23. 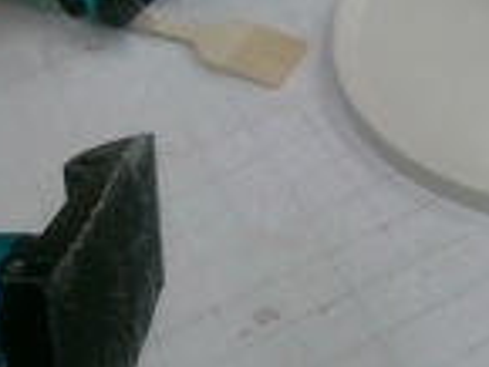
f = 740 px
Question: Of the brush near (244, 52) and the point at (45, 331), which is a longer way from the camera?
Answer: The brush near (244, 52)

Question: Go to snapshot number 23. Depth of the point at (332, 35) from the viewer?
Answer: 13.2 in

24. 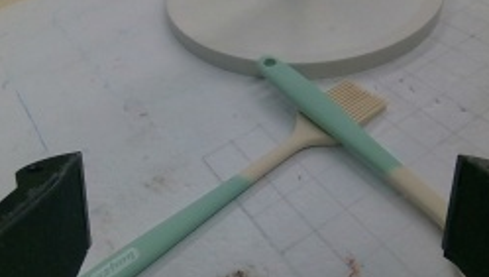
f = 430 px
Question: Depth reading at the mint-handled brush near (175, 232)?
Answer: 7.8 in

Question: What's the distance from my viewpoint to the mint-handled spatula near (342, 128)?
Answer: 8.8 in

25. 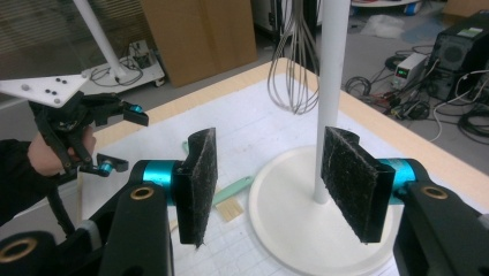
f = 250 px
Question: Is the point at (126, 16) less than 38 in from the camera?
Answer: Nope

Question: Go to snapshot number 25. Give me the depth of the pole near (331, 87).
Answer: 8.8 in

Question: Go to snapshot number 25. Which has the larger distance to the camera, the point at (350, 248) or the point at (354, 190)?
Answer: The point at (350, 248)

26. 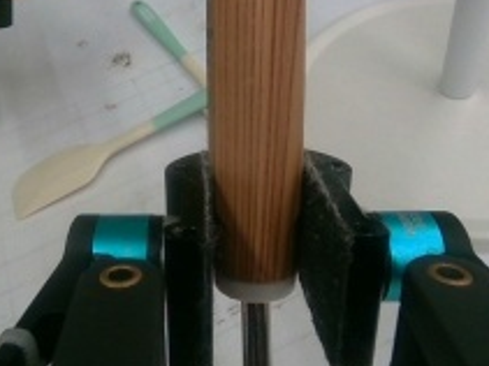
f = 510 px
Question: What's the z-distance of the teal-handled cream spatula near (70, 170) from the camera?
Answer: 12.9 in

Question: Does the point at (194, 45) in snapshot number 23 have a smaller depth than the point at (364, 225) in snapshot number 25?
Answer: Nope

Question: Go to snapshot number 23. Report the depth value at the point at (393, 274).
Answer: 10.4 in

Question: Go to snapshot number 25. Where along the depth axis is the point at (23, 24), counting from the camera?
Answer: 77.4 in

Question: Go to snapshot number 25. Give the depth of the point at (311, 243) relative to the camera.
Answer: 12.2 in

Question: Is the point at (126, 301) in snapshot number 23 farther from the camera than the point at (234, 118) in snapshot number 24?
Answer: Nope

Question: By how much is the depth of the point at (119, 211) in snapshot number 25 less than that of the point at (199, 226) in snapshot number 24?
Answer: 5.7 in

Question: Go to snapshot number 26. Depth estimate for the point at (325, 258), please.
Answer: 3.4 in

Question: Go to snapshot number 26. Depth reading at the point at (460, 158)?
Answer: 10.9 in

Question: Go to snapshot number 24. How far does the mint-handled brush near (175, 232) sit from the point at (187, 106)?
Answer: 3.5 in

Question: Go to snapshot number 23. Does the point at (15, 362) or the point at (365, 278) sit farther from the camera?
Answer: The point at (365, 278)

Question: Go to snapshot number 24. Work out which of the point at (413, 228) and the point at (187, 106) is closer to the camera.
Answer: The point at (413, 228)

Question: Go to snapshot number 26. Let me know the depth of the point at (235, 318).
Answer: 9.8 in

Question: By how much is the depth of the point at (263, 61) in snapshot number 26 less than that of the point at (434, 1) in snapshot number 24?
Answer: 8.3 in

